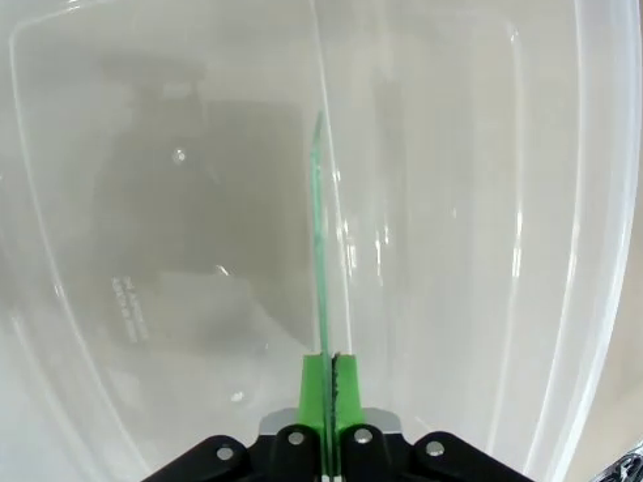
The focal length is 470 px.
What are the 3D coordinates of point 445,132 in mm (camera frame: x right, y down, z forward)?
(54, -48, 198)

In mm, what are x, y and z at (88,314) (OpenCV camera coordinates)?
(-93, 29, 170)

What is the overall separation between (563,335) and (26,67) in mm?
330

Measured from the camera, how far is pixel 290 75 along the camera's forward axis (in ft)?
0.546

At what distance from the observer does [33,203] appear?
0.149 metres

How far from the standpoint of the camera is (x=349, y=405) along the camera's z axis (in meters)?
0.121

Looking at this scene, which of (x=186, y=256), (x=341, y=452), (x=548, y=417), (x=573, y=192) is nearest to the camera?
(x=341, y=452)

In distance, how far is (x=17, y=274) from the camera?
0.507 ft

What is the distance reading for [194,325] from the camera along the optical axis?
0.188 meters

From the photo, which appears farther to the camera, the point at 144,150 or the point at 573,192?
the point at 573,192

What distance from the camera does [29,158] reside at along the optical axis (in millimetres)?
143

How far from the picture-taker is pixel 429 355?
242mm

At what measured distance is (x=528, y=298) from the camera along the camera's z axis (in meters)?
0.257

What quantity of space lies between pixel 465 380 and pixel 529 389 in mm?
70

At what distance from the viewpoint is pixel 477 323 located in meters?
0.247

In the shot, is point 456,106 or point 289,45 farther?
point 456,106

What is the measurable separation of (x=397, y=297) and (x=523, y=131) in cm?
10.3

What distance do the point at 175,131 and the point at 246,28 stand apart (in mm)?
45

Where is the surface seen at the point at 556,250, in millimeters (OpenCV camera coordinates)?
(137, 5, 252)

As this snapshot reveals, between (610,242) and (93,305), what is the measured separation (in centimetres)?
29.9

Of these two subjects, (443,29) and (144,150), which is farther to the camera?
(443,29)

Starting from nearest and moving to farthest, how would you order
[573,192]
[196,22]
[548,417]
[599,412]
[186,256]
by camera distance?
[196,22] → [186,256] → [573,192] → [548,417] → [599,412]
